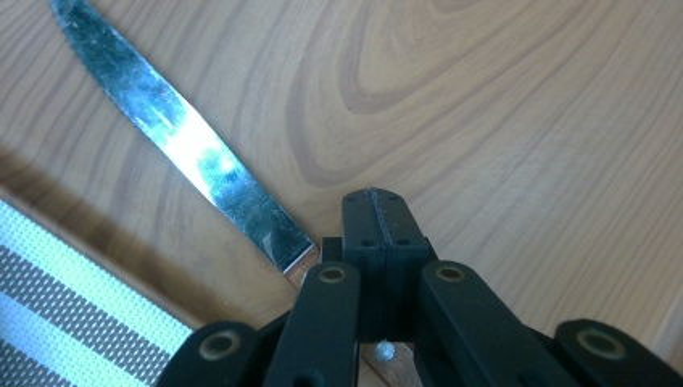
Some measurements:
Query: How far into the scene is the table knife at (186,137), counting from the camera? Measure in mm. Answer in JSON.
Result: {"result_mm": 105}
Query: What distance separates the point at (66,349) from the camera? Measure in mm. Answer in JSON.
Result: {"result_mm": 103}
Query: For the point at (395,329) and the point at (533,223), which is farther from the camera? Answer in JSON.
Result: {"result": "point at (533,223)"}
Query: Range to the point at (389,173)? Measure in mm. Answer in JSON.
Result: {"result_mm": 114}
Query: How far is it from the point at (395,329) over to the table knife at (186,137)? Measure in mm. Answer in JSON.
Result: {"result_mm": 81}
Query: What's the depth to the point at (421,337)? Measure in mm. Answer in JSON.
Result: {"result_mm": 74}
